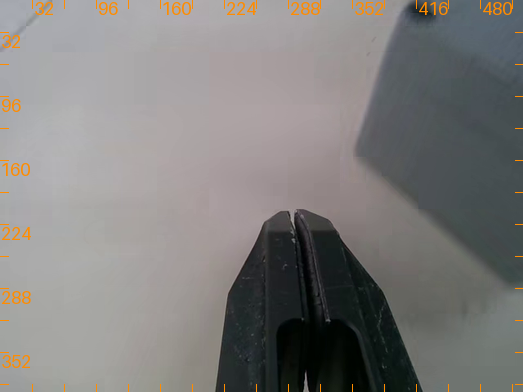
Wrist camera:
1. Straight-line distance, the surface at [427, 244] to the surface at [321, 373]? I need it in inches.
2.4 inches.
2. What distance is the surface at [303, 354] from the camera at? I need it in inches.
2.4 inches.
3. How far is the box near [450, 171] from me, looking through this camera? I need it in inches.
3.3 inches.
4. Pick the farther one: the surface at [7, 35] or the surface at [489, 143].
The surface at [7, 35].
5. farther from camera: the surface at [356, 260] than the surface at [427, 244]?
No.
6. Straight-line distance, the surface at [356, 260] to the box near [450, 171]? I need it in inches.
1.5 inches.
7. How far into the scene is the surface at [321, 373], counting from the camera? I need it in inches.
2.4 inches.
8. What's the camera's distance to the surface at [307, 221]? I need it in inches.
3.1 inches.
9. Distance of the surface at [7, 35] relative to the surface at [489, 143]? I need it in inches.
9.0 inches.
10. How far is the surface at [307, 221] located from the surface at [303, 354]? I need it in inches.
1.2 inches.
